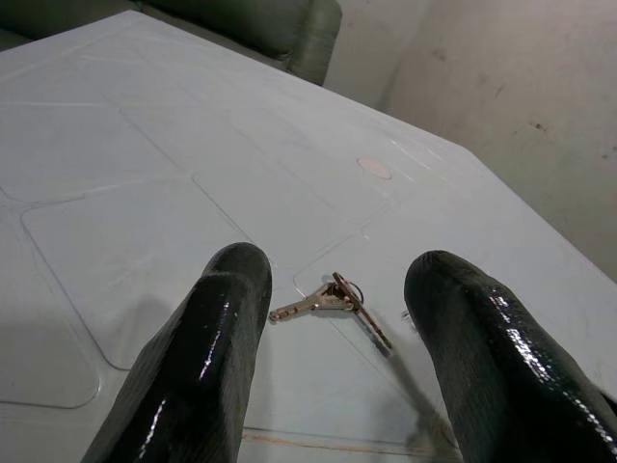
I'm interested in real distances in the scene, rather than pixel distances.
est. distance pixel (405, 193) to pixel (85, 244) ... 36.2cm
est. distance pixel (82, 96) to pixel (513, 321) ... 37.5cm
est. distance pixel (160, 235) to pixel (586, 54) ... 111.7cm
depth at pixel (160, 235) ... 22.5cm
range to pixel (287, 378) ... 18.0cm
lens-to-pixel (405, 193) distance ... 47.4cm
farthest of pixel (85, 244) and pixel (82, 96) ... pixel (82, 96)
depth to pixel (513, 321) ... 6.8cm
